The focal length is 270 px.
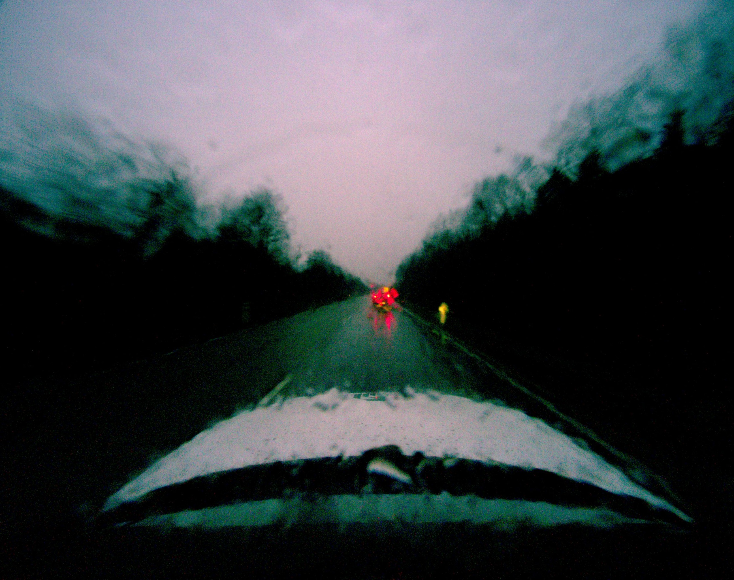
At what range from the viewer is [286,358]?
628cm

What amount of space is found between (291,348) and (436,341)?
7.62m

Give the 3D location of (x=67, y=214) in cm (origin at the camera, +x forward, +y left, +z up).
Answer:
(1033, 1144, 275)

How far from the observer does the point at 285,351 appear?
712 cm

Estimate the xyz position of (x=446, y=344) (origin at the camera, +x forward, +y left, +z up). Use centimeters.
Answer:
(1278, -347, -259)

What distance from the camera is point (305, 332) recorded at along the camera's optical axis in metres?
10.4

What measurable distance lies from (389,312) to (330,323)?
1043 centimetres

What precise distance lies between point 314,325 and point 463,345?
689 centimetres

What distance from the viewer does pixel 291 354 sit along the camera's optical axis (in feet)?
22.0

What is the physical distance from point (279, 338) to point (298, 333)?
1.35m

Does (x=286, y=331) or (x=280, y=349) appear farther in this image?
(x=286, y=331)

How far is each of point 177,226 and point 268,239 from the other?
1941 cm

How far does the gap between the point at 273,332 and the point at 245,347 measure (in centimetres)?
260

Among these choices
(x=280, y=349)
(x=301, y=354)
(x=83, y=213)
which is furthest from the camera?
(x=83, y=213)

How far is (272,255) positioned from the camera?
27405 millimetres

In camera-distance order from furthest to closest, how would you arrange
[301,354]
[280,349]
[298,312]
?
[298,312]
[280,349]
[301,354]

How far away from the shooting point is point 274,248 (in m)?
31.1

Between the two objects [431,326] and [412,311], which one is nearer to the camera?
[431,326]

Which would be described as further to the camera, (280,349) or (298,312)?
(298,312)

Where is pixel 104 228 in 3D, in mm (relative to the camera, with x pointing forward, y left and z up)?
(10720, 10453, 2300)

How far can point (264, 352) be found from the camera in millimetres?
6915

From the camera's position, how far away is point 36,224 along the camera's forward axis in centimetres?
848

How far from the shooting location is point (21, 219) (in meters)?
8.24
